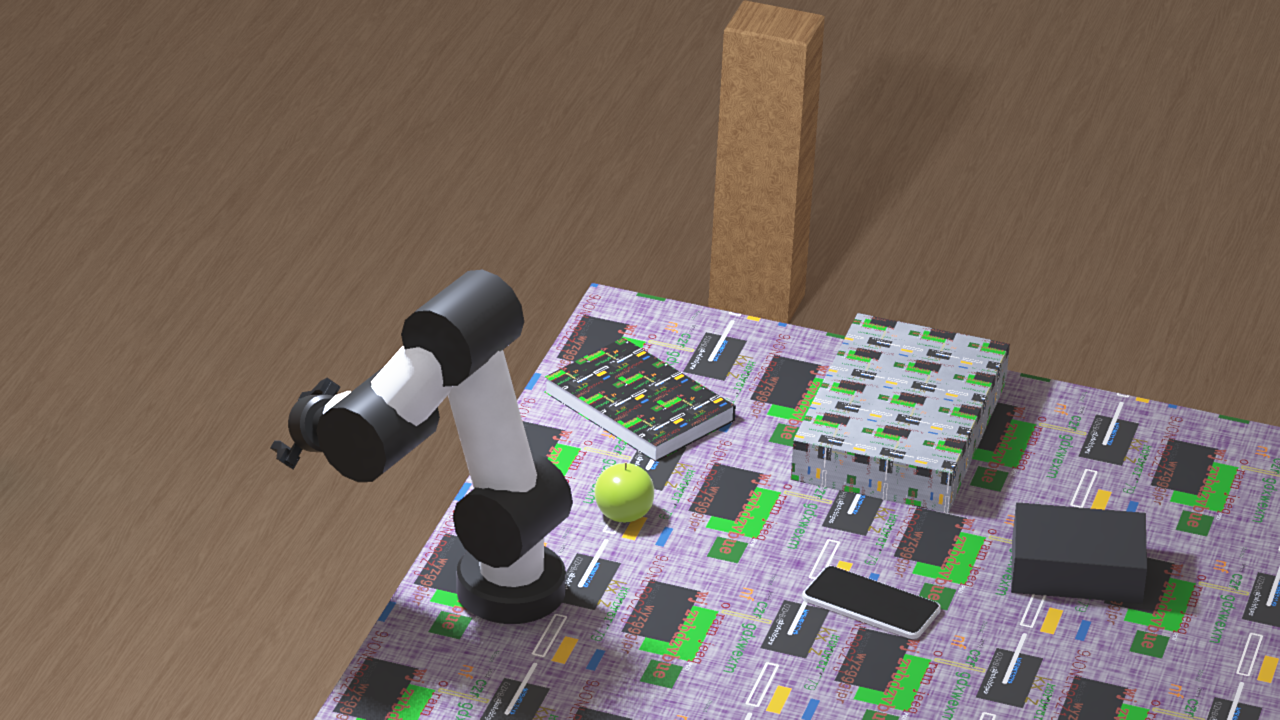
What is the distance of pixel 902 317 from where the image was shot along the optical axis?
20.660ft

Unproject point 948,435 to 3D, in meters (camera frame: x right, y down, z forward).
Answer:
(0.352, 0.086, 4.805)

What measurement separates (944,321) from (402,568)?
1022 mm

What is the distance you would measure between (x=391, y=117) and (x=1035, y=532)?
7.545 ft

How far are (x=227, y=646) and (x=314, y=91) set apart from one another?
146.8 cm

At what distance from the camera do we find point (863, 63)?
6.935 meters

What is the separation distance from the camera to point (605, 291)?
5.135 meters

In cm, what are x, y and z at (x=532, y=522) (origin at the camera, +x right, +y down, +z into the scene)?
(-11.5, 17.4, 450.9)

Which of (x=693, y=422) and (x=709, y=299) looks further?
(x=709, y=299)

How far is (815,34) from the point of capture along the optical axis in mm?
6034

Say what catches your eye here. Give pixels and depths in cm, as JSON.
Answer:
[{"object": "box", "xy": [900, 413], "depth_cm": 483.8}, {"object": "book", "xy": [639, 399], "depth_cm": 490.2}]

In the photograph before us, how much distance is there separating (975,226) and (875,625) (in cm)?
201.2

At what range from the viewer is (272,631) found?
5597mm

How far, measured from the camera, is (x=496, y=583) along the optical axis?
4.571 m

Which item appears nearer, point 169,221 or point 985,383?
point 985,383

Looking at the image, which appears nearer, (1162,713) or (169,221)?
(1162,713)

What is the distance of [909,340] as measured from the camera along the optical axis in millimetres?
4967

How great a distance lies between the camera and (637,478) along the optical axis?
4706 millimetres
